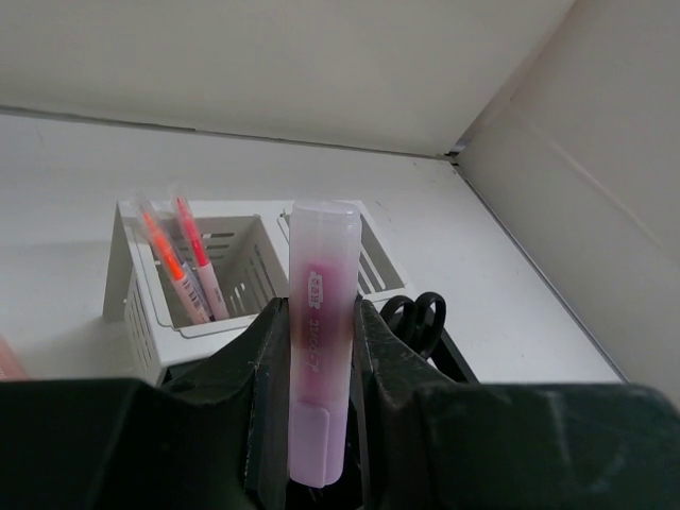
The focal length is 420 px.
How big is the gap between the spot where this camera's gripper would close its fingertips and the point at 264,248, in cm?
13.9

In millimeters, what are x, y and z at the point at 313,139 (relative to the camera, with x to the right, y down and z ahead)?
(-45, -188, 645)

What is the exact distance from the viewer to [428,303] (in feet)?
0.875

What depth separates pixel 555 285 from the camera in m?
0.748

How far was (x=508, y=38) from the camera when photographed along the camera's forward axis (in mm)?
653

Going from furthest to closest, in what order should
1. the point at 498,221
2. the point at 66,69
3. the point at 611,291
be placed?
the point at 498,221 → the point at 611,291 → the point at 66,69

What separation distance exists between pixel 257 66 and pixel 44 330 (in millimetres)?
374

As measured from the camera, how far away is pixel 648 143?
629 mm

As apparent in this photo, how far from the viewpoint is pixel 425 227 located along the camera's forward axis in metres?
0.621

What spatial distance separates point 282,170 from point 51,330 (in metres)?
0.328

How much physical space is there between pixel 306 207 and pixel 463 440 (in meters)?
0.103

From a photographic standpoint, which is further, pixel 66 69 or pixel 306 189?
pixel 306 189

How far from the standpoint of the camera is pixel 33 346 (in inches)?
11.29

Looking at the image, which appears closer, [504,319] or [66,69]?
[66,69]

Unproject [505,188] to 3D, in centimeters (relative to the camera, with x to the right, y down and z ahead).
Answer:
(32.1, -14.3, 81.8)

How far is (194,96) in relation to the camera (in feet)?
1.649

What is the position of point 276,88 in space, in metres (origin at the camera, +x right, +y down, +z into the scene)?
(-0.087, -0.227, 0.545)

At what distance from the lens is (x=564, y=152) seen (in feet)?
2.391

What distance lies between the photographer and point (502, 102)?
80.4 cm

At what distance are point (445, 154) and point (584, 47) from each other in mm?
294

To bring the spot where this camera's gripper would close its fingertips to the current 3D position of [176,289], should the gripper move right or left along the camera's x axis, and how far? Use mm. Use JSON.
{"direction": "left", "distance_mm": 94}

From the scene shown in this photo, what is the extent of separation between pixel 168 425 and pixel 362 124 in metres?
0.667

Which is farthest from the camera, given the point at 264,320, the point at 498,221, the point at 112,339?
the point at 498,221

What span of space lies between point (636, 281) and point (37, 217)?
78.8 cm

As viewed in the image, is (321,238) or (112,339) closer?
(321,238)

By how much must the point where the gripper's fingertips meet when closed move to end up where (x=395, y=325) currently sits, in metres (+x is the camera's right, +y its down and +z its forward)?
(0.040, 0.025, 0.118)

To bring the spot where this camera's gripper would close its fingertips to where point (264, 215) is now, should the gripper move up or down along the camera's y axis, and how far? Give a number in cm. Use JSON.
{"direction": "up", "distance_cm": 4.7}
